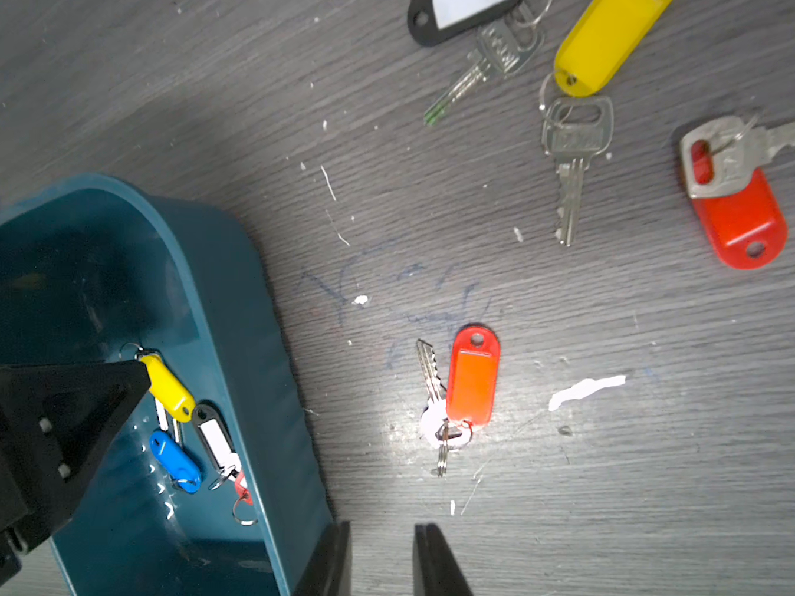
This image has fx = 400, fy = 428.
Query: In this image, is the red-tagged key narrower than 39 mm? True or false?
Result: True.
Query: How much distance separates the camera from the red-tagged key?
Result: 190 mm.
Query: How long is the red-tagged key, as best you can tell?
Result: 46 mm.
Query: In this picture, how far from the camera is the black tag?
Result: 252 mm.
